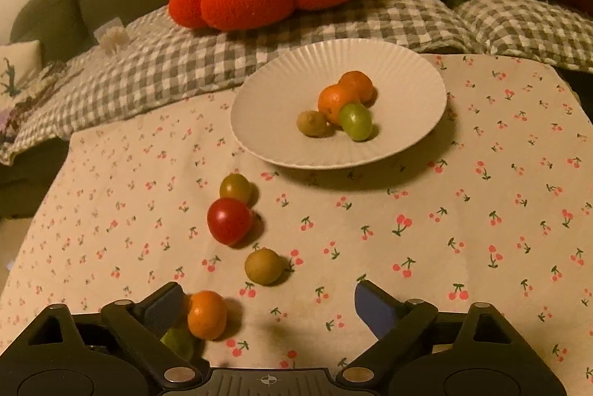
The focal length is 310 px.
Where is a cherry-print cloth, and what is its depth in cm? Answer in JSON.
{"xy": [485, 212], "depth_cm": 19.3}
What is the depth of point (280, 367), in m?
0.18
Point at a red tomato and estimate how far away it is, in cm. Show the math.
Location: (229, 216)
Edges: (211, 205), (245, 235)
Size in the image = √((245 − 211)² + (235 − 205)²) = 45 px
Actual size ≈ 3.7 cm
Depth = focal length × actual size ÷ size in the image = 310 × 3.7 ÷ 45 = 25.5 cm
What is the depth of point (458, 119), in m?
0.25
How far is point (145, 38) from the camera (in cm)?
51.7
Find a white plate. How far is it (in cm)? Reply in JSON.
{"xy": [411, 104], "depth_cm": 25.1}
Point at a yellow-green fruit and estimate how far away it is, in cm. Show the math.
Location: (263, 266)
Edges: (250, 253), (276, 280)
Size in the image = √((276 − 250)² + (280 − 253)²) = 37 px
Actual size ≈ 2.7 cm
Depth = focal length × actual size ÷ size in the image = 310 × 2.7 ÷ 37 = 22.6 cm
